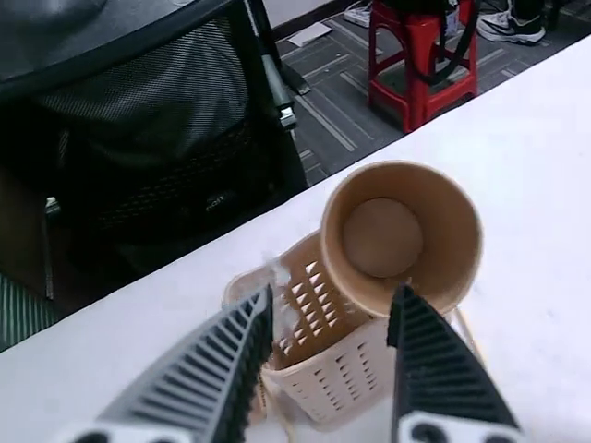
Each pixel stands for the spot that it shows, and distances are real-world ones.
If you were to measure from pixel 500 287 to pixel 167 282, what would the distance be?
321 millimetres

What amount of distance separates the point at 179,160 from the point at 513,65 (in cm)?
148.1

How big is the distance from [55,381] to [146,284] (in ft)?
0.395

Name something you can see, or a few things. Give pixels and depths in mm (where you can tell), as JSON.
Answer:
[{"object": "chair", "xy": [156, 156]}, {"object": "red stool", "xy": [421, 55], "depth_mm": 1271}]

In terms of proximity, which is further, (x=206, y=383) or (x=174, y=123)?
(x=174, y=123)

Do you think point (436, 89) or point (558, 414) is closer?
point (558, 414)

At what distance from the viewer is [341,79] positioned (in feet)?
5.655

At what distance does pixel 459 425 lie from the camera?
0.079 meters

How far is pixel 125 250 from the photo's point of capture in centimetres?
82.7

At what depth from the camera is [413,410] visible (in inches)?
3.34

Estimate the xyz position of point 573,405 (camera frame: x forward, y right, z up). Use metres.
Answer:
(0.316, 0.219, -0.143)

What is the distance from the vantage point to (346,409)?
1.106 ft

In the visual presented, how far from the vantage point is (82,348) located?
41.8cm

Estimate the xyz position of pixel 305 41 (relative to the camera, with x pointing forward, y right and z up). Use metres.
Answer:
(1.910, 0.088, 0.797)

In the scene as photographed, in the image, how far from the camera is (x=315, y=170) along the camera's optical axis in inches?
58.84

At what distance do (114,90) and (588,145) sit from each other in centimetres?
57.3

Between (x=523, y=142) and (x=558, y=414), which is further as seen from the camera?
(x=523, y=142)

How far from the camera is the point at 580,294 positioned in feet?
1.176
